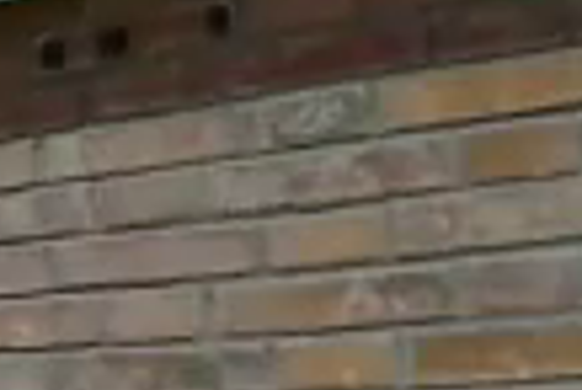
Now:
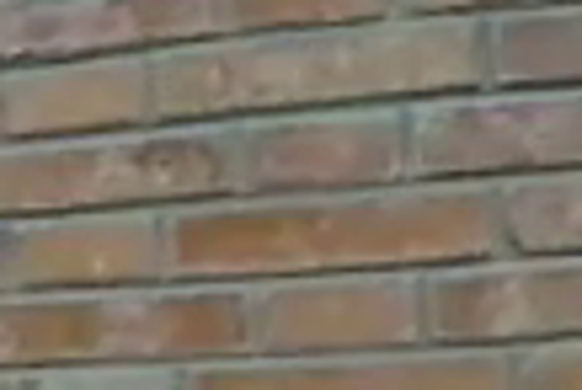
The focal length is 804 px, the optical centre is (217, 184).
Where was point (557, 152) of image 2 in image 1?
out of view
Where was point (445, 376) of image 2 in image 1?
out of view
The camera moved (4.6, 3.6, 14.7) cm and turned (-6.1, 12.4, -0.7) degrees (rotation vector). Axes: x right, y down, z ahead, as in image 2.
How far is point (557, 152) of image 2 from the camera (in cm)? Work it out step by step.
Same point in image 1: out of view, so can't triangulate
Depth ≈ 52.4 cm
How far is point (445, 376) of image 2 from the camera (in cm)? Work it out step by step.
Same point in image 1: out of view, so can't triangulate
Depth ≈ 53.9 cm
